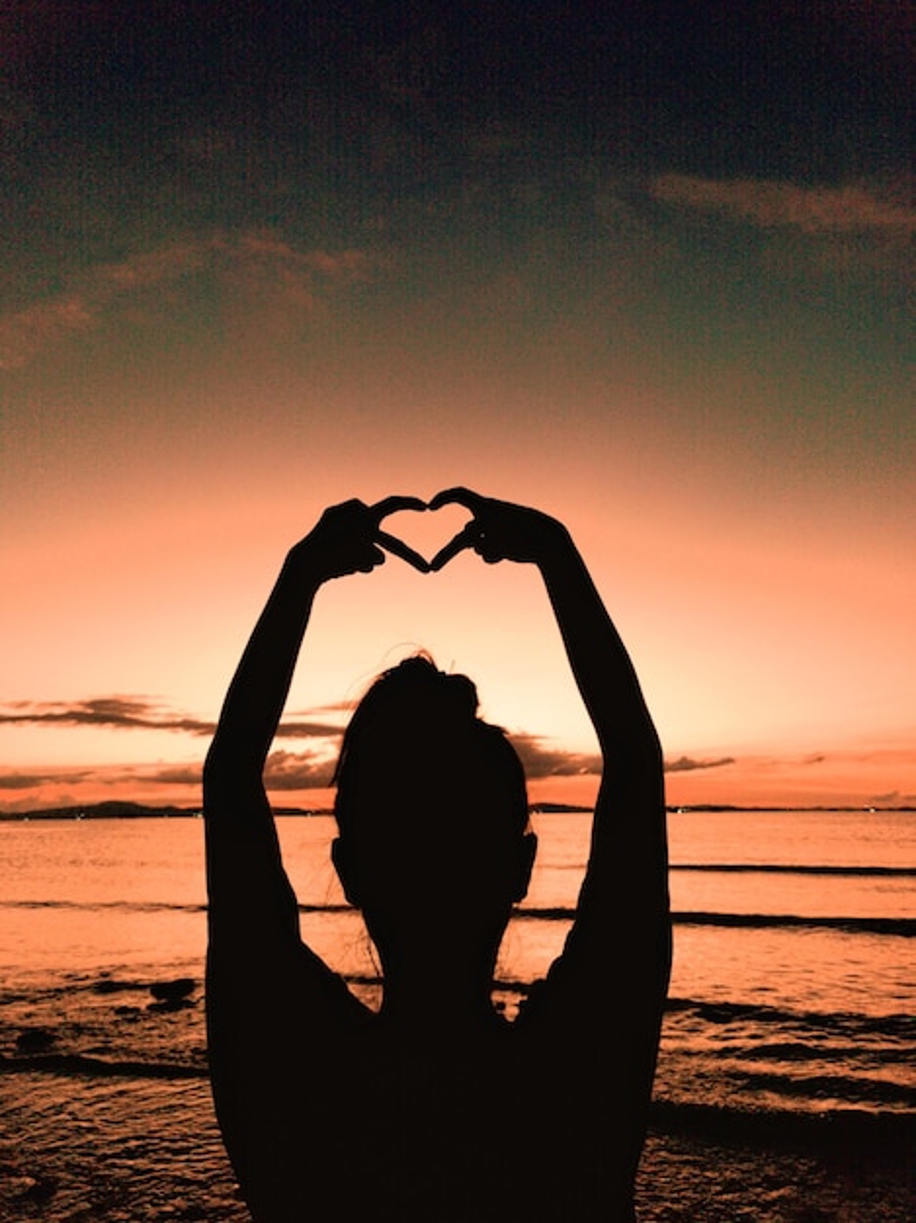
(1) Is the silhouetted woman's width bigger than 0.74 feet? True or false?
Solution: true
(2) how far away is the silhouetted woman from the camera in this shot
A rough figure will do.
Solution: 4 feet
